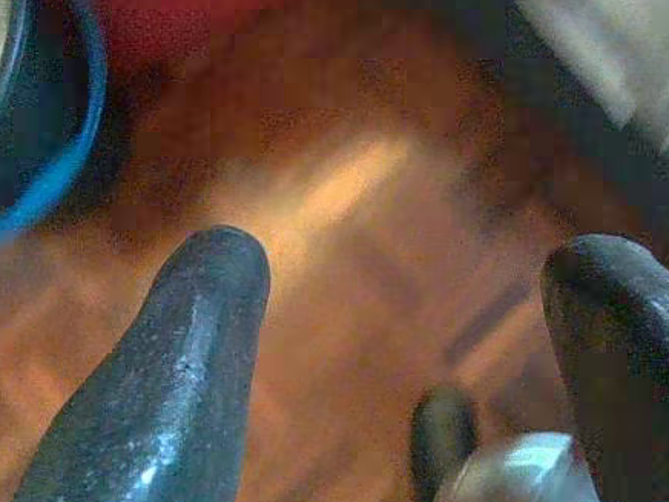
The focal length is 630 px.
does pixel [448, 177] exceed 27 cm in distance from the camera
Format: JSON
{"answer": true}
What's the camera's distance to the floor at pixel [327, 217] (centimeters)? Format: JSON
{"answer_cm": 68.1}
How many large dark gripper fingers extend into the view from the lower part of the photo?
There are two large dark gripper fingers.
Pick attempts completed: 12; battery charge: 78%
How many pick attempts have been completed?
12 pick attempts
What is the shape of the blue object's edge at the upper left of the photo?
The blue edge is curved, like part of a ring.
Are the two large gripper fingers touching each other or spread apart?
Spread apart
